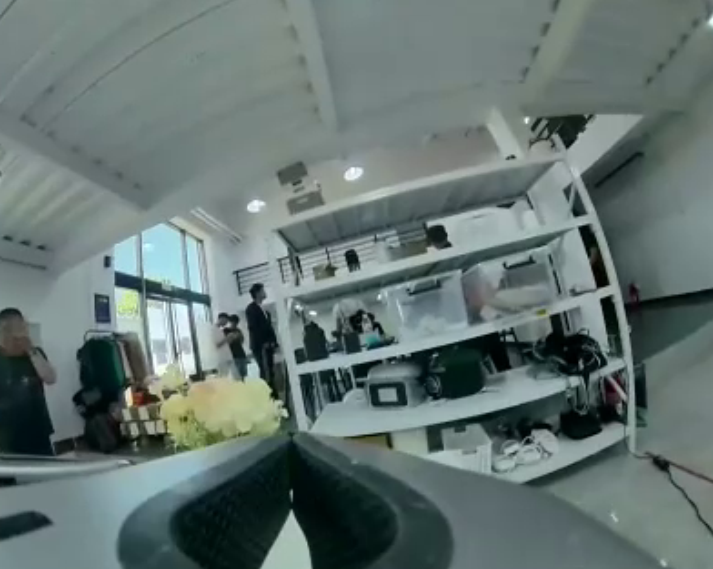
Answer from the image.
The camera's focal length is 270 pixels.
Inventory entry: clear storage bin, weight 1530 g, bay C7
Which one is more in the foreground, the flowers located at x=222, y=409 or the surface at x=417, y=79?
The flowers located at x=222, y=409.
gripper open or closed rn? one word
Closed
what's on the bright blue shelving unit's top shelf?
The shelving unit is white, not blue.
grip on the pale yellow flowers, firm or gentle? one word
Gentle
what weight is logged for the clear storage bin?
1530 g
